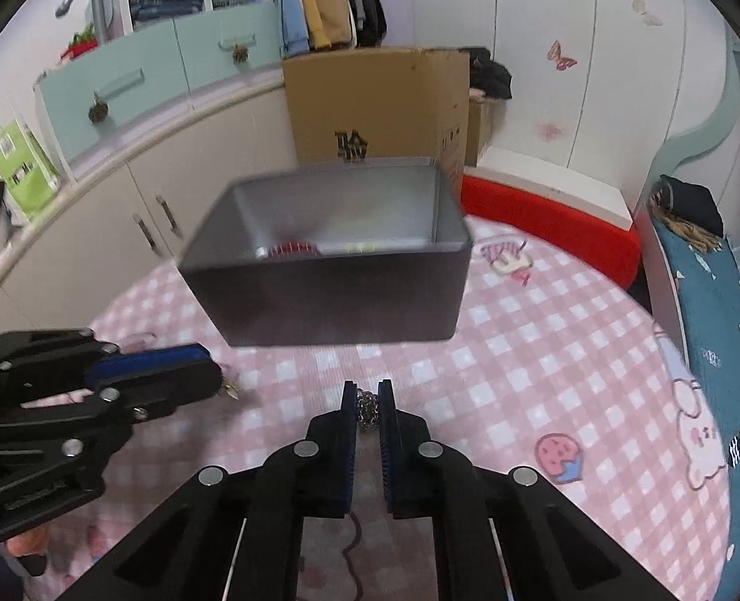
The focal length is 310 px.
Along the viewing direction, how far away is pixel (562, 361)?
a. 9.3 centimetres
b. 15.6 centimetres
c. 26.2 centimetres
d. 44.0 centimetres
b
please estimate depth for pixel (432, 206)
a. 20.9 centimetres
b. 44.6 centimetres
a
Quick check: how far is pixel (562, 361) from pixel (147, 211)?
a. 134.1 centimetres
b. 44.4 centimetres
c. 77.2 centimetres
c
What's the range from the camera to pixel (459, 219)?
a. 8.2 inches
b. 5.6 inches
b
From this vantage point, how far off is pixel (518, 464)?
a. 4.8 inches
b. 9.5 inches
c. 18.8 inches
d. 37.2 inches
a
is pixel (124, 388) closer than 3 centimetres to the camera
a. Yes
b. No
b
